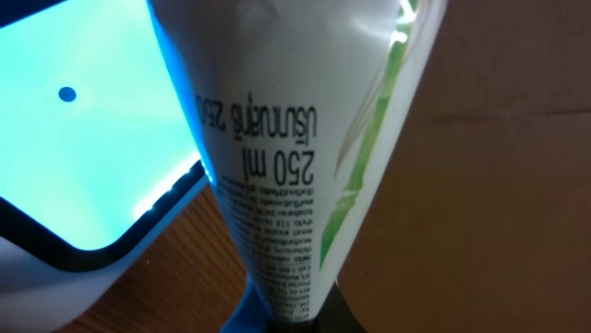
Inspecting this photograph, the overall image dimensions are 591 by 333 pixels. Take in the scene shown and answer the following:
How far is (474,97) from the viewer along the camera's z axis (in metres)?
0.183

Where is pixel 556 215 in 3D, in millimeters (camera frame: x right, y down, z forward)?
(196, 38, 220)

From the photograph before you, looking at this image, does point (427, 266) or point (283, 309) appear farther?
point (427, 266)

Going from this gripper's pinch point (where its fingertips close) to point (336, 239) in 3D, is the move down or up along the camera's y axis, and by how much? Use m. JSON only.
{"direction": "up", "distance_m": 0.020}

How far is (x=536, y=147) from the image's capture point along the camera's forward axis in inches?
7.57

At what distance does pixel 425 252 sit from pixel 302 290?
0.263 meters

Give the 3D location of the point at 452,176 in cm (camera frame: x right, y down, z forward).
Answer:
(12.0, 0.8, 22.4)

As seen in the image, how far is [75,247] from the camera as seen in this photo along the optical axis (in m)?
0.084

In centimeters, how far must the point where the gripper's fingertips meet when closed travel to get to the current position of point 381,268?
26.2

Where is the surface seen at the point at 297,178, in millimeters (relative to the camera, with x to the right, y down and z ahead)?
(1, 2, 52)

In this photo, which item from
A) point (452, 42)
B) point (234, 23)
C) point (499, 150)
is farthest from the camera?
point (499, 150)

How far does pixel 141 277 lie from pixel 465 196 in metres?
0.236

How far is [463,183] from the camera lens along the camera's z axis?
0.739ft

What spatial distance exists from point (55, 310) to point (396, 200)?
231mm

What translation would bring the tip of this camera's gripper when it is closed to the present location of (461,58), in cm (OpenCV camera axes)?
(9.7, -9.6, 7.5)

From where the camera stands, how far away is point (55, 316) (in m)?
0.084

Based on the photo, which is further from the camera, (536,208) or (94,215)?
(536,208)

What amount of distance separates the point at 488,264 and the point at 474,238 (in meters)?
0.040

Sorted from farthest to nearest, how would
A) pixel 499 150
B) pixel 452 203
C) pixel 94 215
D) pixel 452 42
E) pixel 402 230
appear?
1. pixel 402 230
2. pixel 452 203
3. pixel 499 150
4. pixel 452 42
5. pixel 94 215

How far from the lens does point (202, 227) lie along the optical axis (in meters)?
0.236

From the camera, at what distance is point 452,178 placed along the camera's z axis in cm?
22.5

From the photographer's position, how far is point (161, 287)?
196 mm

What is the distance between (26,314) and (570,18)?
243 millimetres

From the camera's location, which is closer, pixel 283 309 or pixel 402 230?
pixel 283 309

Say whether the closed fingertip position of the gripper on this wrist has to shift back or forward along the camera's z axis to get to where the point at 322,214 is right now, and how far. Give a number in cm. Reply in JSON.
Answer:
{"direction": "back", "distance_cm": 3.8}

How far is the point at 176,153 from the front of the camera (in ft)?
0.358

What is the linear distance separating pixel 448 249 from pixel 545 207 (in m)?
0.084
